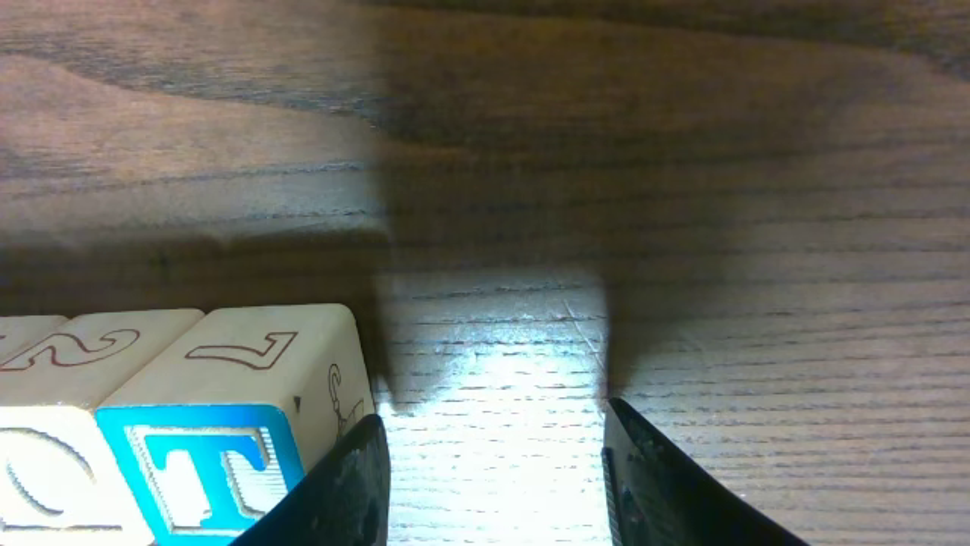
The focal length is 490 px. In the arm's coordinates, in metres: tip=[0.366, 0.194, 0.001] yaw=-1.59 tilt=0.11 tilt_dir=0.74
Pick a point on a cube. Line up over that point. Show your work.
Cube: pixel (228, 417)
Spot straight below the gripper: (482, 420)
Offset right in the picture ≈ -0.034 m
Offset up in the picture ≈ 0.021 m
Picture right, in the arm's axes = (cos(yaw), sin(yaw)) = (cos(-1.59), sin(-1.59)) = (-0.019, -1.000)
Picture up, in the arm's axes = (-sin(yaw), cos(yaw)) = (1.000, -0.019)
Move = offset right · picture right + offset up · picture up = -0.034 · (-0.019, -1.000) + 0.021 · (1.000, -0.019) = (0.022, 0.034) m
Target = tip + move = (0.366, 0.194) + (0.022, 0.034) = (0.388, 0.228) m
Distance to move = √(0.022² + 0.034²) = 0.040 m
Lined up before moving (within 0.02 m)? 0.040 ≥ 0.02, so no
